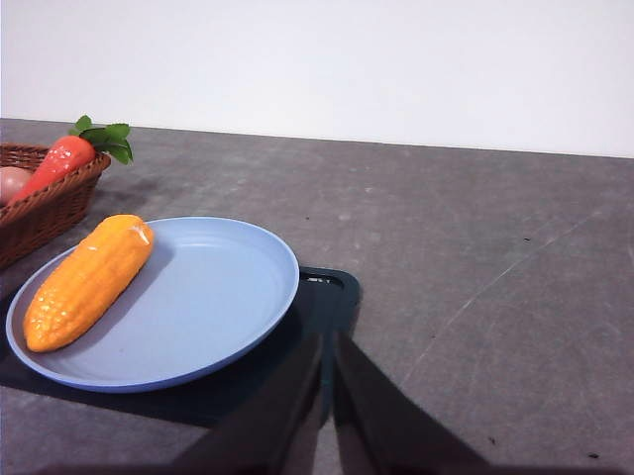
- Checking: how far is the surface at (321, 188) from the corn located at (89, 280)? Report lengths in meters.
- 0.312 m
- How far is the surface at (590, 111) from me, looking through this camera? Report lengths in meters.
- It's roughly 0.633 m from the lens.
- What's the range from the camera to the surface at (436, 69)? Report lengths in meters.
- Roughly 0.648 m from the viewpoint.
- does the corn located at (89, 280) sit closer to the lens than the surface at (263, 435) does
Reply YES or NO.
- NO
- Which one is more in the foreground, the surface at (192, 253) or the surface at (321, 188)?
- The surface at (192, 253) is closer to the camera.
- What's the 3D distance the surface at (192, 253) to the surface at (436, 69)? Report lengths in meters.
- Looks like 0.453 m.
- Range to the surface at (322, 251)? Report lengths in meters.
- I'd say 0.427 m.
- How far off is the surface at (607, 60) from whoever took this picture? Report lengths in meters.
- 0.597 m or so.
